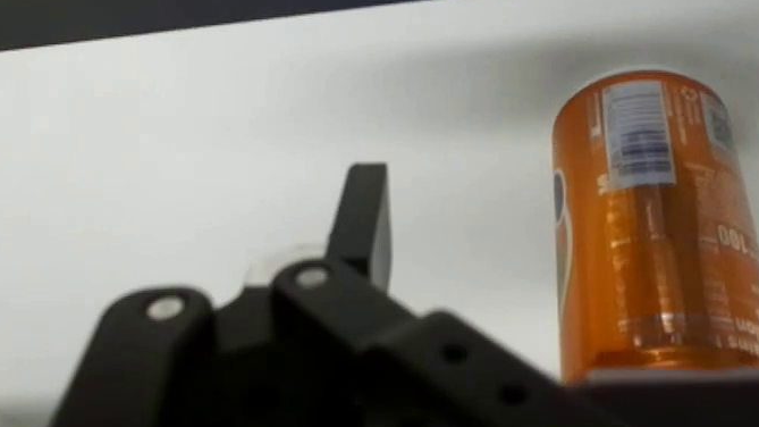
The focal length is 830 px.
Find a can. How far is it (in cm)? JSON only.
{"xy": [657, 252], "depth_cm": 20.9}
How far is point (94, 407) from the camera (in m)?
0.088
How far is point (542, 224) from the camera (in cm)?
31.4
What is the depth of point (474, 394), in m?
0.083
